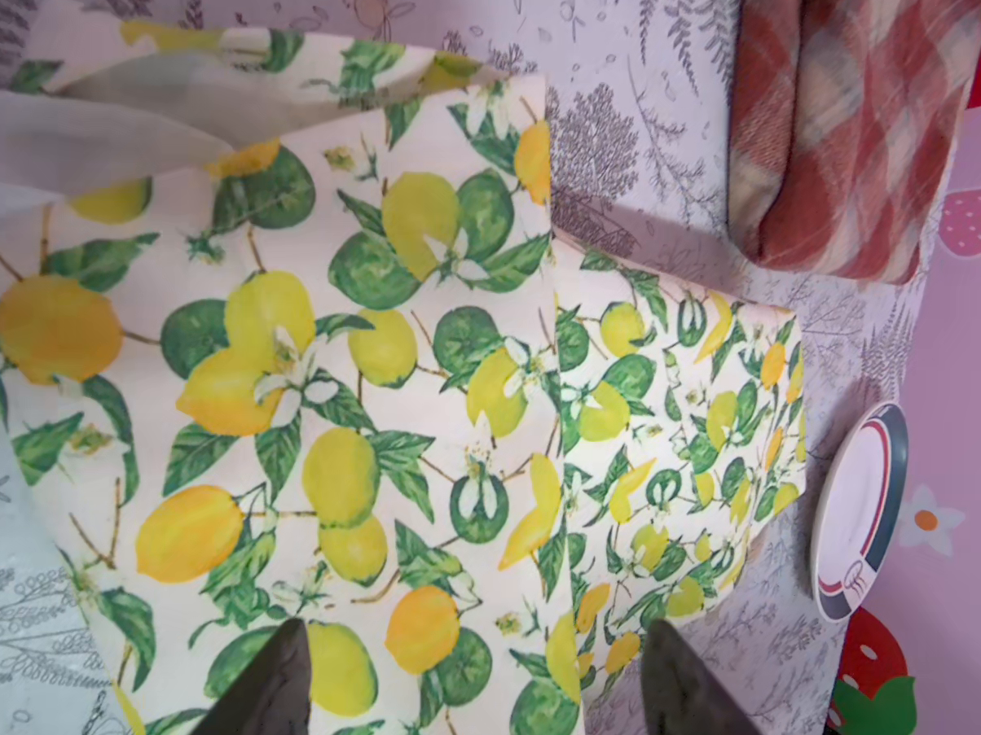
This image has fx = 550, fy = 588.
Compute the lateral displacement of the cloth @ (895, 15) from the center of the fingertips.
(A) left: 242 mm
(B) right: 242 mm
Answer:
B
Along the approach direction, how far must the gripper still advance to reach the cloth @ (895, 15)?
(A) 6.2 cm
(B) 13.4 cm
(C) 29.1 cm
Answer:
C
